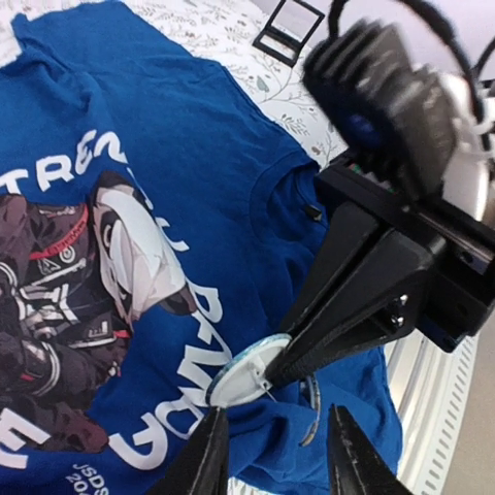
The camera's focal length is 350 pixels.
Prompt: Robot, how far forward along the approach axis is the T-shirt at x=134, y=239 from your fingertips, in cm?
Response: Around 8.9 cm

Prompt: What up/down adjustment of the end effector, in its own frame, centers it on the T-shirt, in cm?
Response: 1.7 cm up

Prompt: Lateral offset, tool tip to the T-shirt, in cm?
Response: 7.2 cm to the left

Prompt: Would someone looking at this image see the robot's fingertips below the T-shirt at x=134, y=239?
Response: Yes

